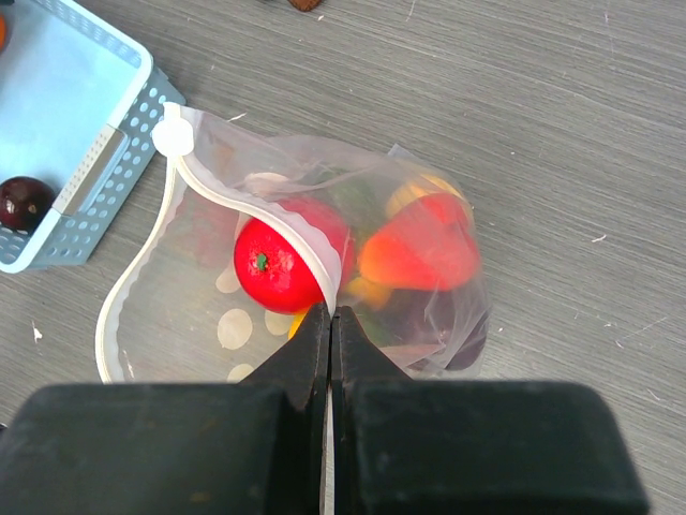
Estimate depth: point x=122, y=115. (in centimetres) 32.4 cm.
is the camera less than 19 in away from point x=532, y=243 Yes.
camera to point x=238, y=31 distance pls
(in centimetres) 40.1 cm.
